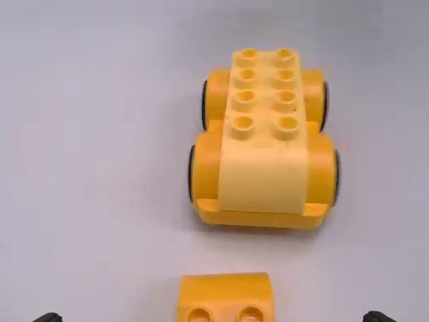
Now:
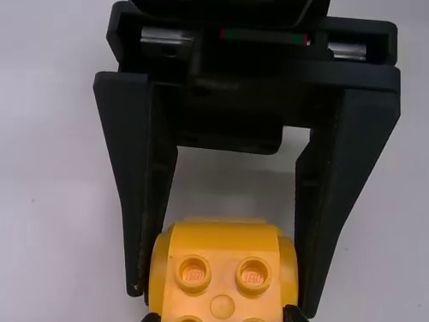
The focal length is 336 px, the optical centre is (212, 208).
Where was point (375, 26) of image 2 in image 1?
moved
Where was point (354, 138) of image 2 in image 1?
out of view
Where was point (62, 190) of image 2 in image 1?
[135, 90]
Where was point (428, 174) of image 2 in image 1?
out of view
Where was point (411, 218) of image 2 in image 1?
out of view
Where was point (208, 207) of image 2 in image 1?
hidden
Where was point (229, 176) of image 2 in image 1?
hidden
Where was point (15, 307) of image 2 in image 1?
[106, 163]
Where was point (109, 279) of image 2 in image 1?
[181, 143]
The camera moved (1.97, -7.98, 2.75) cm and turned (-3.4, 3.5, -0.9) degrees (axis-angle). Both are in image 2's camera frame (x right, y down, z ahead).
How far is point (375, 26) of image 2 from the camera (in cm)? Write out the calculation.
In image 1: it moved, so can't triangulate
Depth by eye ≈ 11.2 cm
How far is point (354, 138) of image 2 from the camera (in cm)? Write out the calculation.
In image 1: out of view, so can't triangulate
Depth by eye ≈ 10.8 cm
